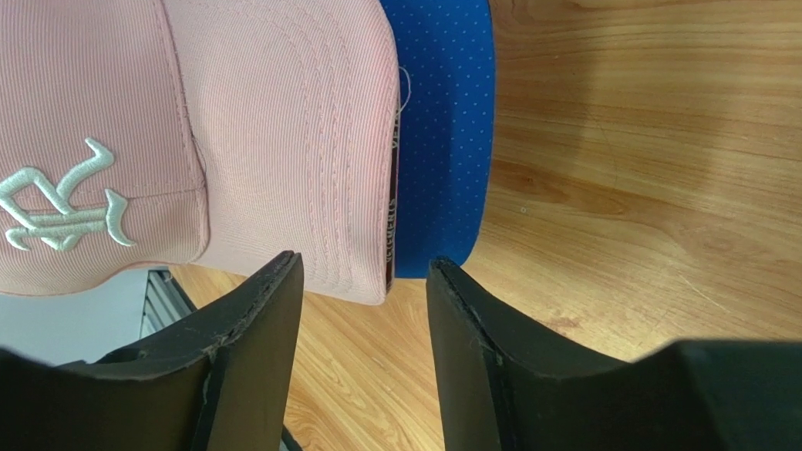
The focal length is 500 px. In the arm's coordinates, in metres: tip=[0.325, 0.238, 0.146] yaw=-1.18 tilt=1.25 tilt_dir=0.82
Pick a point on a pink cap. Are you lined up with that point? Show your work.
Pink cap: pixel (136, 79)
Spot straight below the gripper: (588, 270)
Offset right in the image ≈ -0.050 m
Offset up in the image ≈ 0.063 m
Image right, in the arm's axes = (cos(yaw), sin(yaw)) = (cos(-1.18), sin(-1.18)) = (0.381, -0.925)
Image up, in the arm's axes = (-sin(yaw), cos(yaw)) = (0.925, 0.381)
Move = offset right × image right + offset up × image up = -0.050 × (0.381, -0.925) + 0.063 × (0.925, 0.381) = (0.039, 0.070) m
New position = tip + move = (0.325, 0.238) + (0.039, 0.070) = (0.364, 0.308) m
Length of the move = √(0.039² + 0.070²) = 0.080 m
Lined up (within 0.02 m)? 0.080 ≥ 0.02, so no
